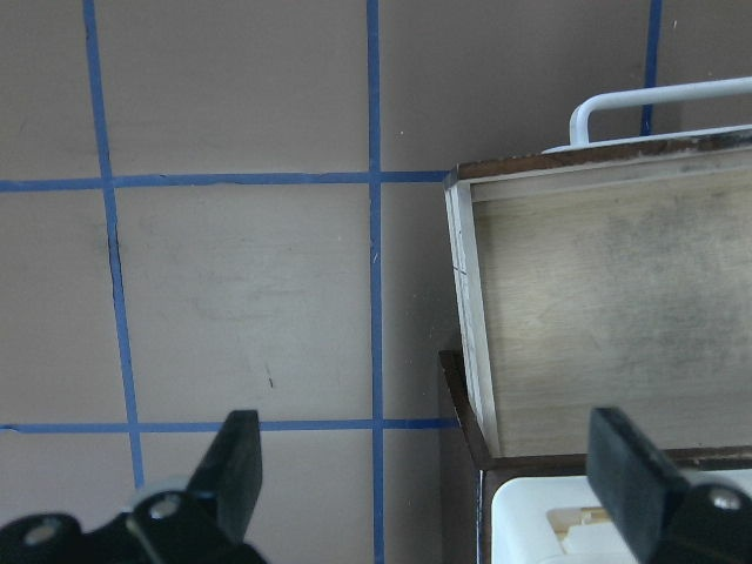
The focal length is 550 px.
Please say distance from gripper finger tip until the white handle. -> 318 mm
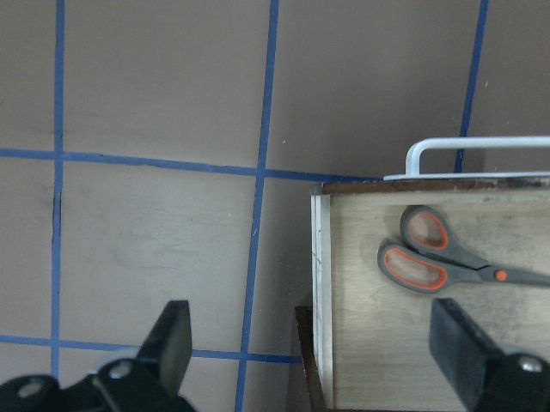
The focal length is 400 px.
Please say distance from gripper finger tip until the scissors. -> 253 mm
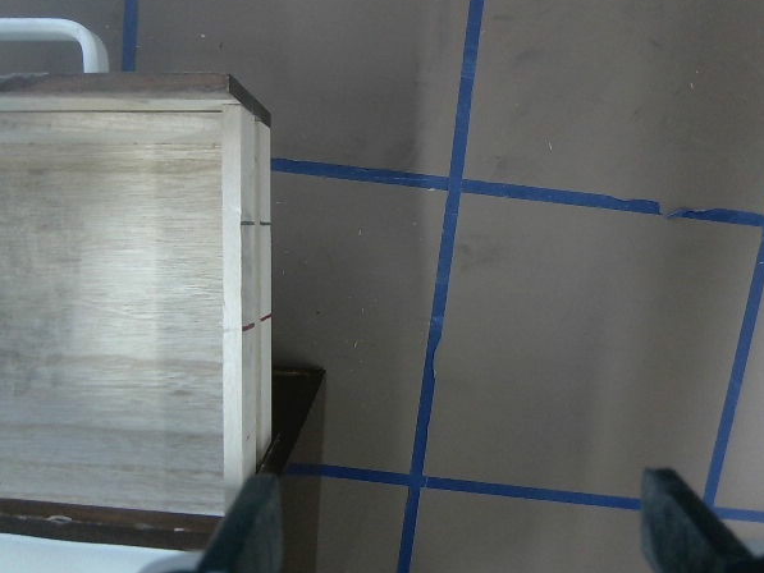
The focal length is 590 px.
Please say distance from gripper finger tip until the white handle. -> 302 mm
